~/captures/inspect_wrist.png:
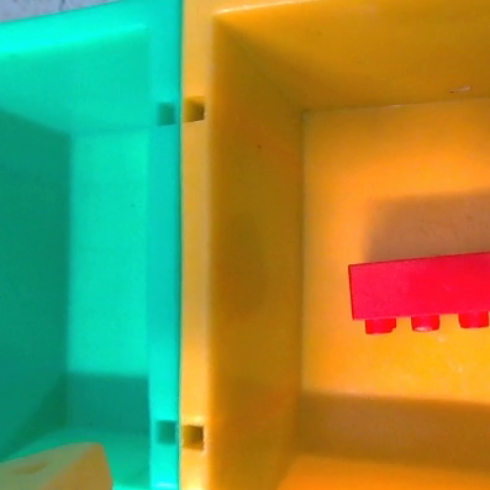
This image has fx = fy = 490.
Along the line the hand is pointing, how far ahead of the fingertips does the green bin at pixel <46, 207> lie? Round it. 15 cm
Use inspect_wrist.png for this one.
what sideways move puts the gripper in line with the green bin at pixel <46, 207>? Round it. left by 13 cm
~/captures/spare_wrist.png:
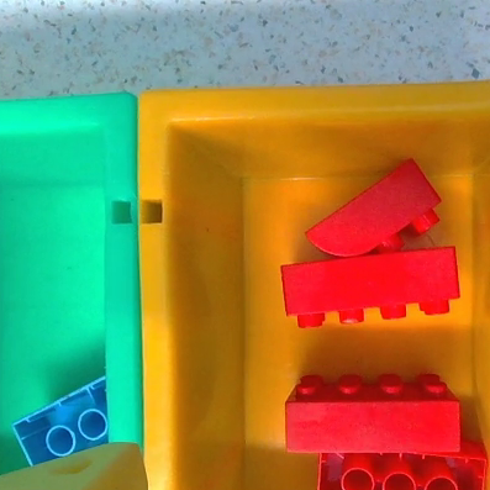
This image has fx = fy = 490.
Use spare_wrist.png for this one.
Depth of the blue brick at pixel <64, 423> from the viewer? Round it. 20 cm
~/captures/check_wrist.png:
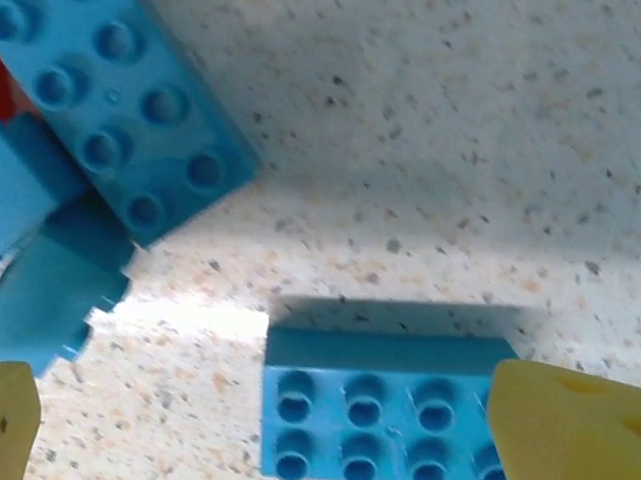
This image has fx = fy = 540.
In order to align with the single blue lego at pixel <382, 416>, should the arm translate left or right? right
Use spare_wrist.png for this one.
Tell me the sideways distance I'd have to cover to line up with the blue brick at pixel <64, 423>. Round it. left by 11 cm
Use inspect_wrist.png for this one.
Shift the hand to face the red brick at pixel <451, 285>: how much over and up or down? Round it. right by 4 cm / up by 0 cm
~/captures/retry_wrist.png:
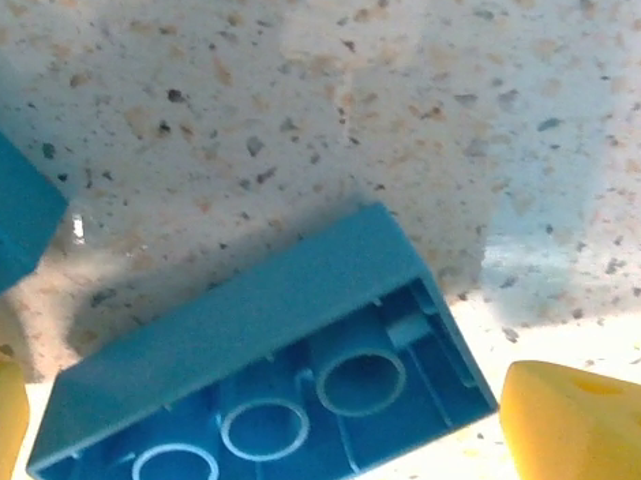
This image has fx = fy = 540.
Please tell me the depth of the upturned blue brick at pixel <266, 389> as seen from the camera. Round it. 8 cm
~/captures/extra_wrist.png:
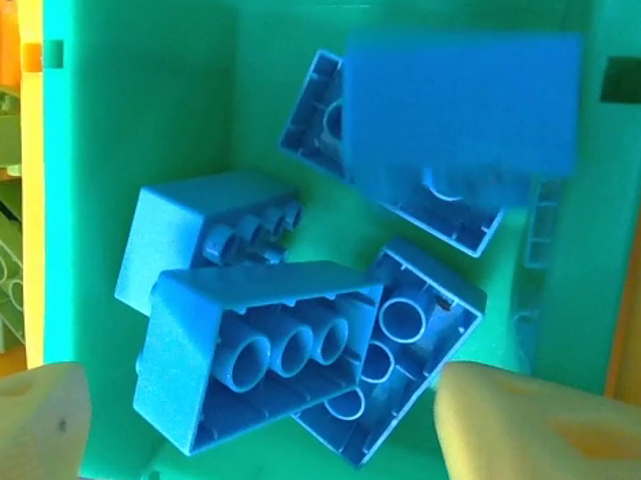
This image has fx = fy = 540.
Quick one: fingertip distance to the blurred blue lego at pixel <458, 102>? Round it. 6 cm
